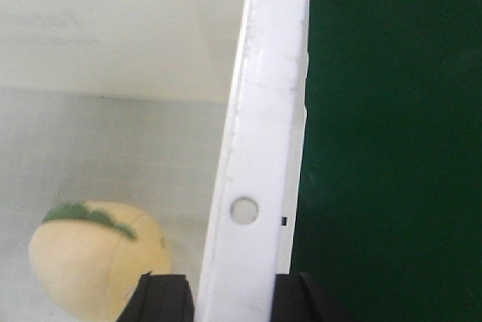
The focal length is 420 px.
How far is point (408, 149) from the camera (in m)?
0.351
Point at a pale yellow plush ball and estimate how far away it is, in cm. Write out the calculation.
Position in the image: (88, 265)
Endpoints: (51, 297), (145, 212)
Span in the image = √((145 − 51)² + (297 − 212)²) = 127 px
Actual span ≈ 7.4 cm
Distance from the camera = focal length × actual span / span in the image = 420 × 7.4 / 127 = 24.5 cm
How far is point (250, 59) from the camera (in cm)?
10.2
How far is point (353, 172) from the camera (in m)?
0.345
